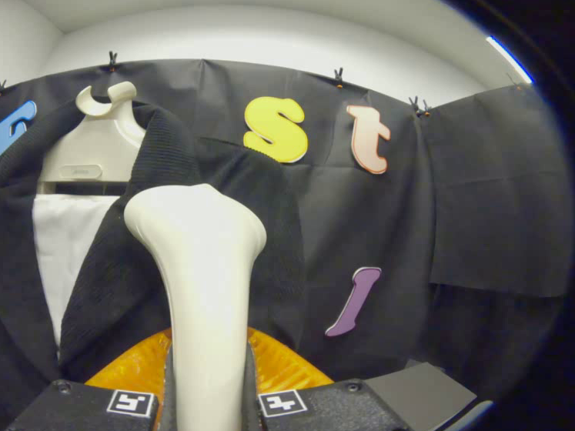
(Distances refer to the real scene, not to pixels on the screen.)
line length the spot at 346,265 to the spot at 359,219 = 7 inches
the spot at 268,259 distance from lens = 8 inches
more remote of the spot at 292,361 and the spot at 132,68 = the spot at 132,68
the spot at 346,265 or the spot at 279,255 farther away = the spot at 346,265
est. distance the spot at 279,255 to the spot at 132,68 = 34 inches
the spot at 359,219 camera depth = 31 inches
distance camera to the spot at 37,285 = 5 inches
